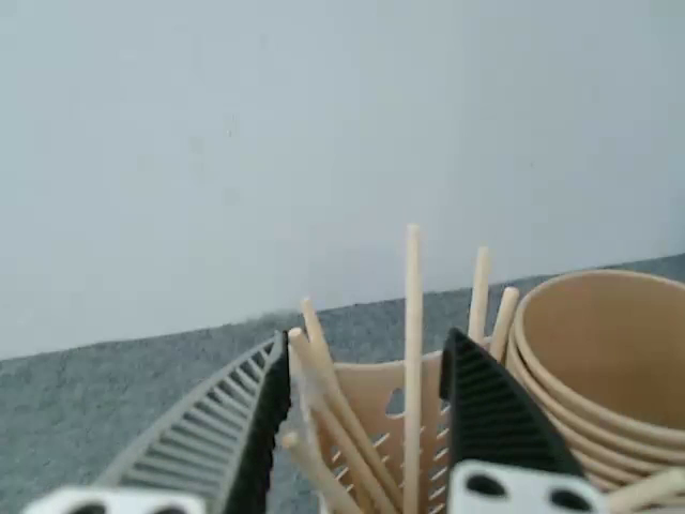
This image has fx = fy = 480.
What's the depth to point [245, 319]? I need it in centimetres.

45.8 centimetres, roughly.

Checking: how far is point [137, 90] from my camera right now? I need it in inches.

Estimated at 13.2 inches.

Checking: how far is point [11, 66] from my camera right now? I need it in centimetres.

Close to 30.9 centimetres.

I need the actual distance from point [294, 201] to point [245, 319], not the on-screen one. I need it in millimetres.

Just about 128 millimetres.

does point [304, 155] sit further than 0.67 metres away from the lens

no

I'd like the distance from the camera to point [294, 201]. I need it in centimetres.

Looks like 40.7 centimetres.

